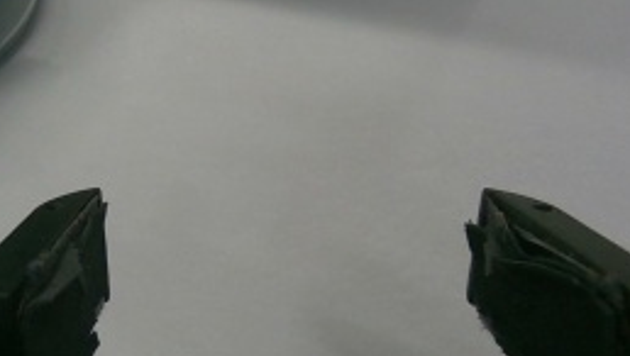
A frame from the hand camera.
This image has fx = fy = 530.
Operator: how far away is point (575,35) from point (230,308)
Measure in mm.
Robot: About 155 millimetres apart.
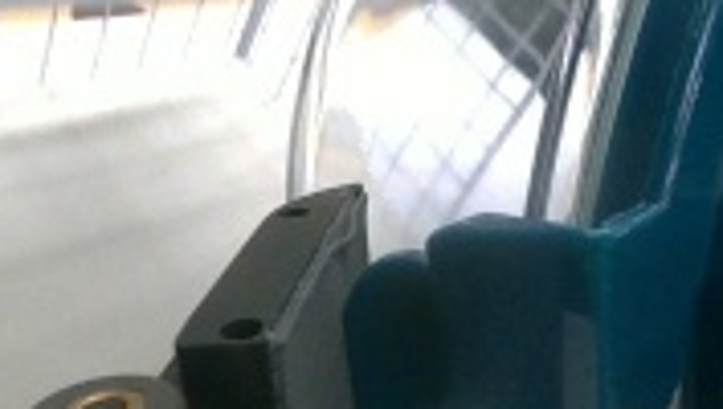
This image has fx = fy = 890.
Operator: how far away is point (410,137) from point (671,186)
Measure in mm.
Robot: About 45 millimetres apart.
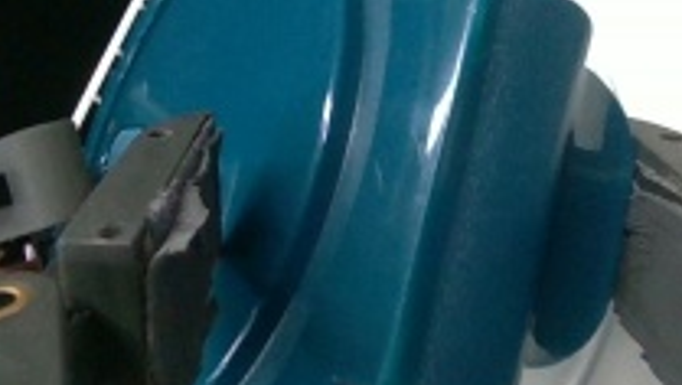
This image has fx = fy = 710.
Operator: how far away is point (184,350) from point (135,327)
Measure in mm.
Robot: About 12 millimetres apart.
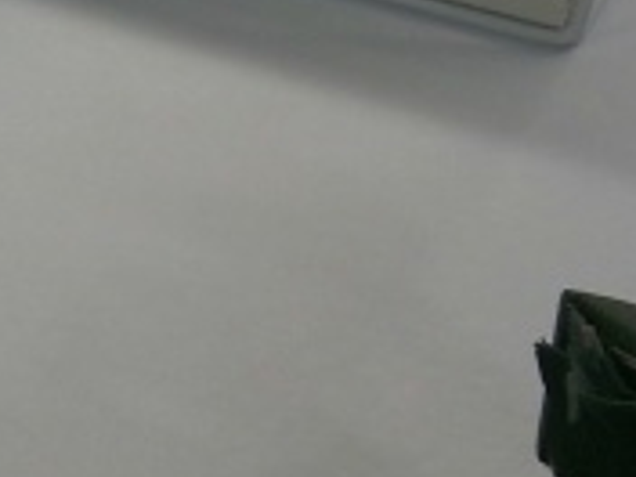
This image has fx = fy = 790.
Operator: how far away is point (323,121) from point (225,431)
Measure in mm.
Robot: About 98 millimetres apart.
